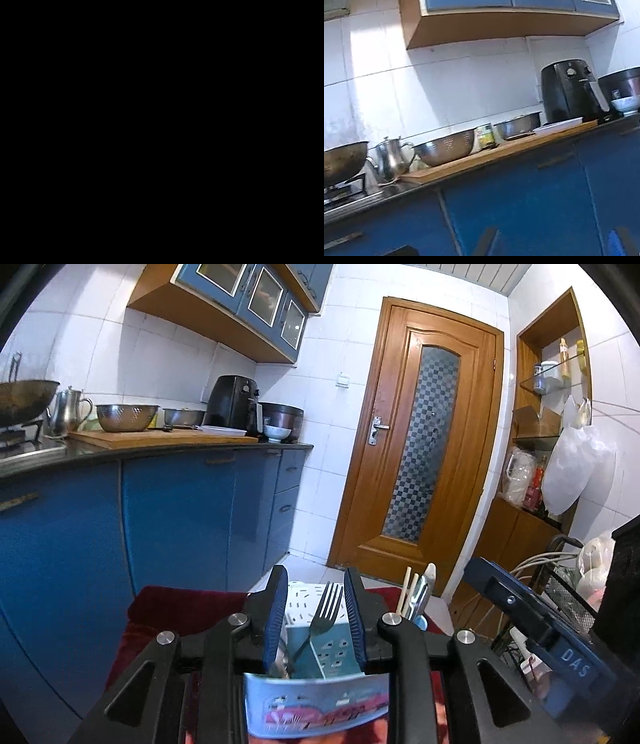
(1) At what distance from the camera does the point at column 493, row 80 appear in cm? Return JSON.
Solution: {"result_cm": 140}
(2) What's the camera depth reading for the point at column 550, row 154 in cm? Return JSON.
Solution: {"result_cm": 84}
(3) Say how far the point at column 550, row 154 is from the point at column 493, row 80. Answer in cm. Return JSON.
Solution: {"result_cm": 65}
(4) The point at column 576, row 109 is how far from the camera in cm? Return JSON.
Solution: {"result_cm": 116}
(5) Depth check: which is nearer the camera, the point at column 463, row 254 or the point at column 489, row 44? Return JSON.
Solution: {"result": "point at column 463, row 254"}
(6) What distance is the point at column 620, row 91 from the camera at in cm? Return JSON.
Solution: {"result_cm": 127}
(7) What distance separates the point at column 558, row 98 from the camera in cm? Return JSON.
Solution: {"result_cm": 121}
